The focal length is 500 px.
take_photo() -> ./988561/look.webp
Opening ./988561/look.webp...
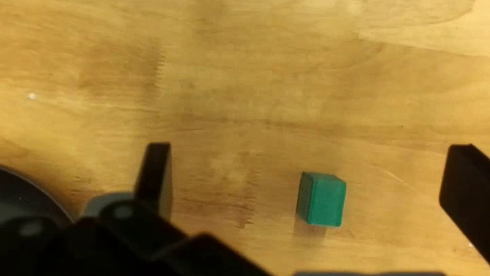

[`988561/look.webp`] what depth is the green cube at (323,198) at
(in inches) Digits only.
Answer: 14.0
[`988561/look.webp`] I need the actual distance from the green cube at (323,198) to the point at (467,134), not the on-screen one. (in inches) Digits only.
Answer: 5.3
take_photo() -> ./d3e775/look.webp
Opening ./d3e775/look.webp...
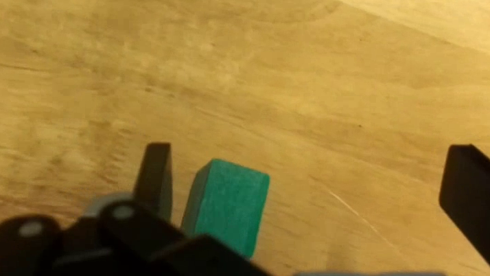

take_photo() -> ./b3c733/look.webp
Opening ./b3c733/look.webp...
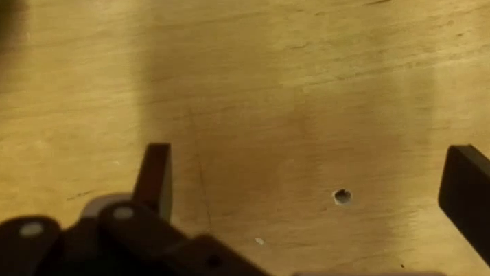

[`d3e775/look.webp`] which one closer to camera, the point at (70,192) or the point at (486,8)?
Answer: point at (70,192)
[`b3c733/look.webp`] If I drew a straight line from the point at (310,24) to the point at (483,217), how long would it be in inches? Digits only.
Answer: 6.4
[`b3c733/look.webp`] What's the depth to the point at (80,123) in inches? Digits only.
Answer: 11.3
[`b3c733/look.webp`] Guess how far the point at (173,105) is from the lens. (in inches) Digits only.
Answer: 11.3
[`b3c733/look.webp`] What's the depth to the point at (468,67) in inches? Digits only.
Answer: 11.3
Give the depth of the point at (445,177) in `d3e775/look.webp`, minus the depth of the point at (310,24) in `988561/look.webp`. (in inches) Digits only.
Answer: -8.6
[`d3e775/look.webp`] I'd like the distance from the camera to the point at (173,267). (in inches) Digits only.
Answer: 3.5
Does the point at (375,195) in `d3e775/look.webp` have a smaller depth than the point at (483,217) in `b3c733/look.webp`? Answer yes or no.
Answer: No.
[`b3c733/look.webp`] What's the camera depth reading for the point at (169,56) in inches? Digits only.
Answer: 11.0
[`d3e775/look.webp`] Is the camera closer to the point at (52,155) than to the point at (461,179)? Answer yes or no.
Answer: No.
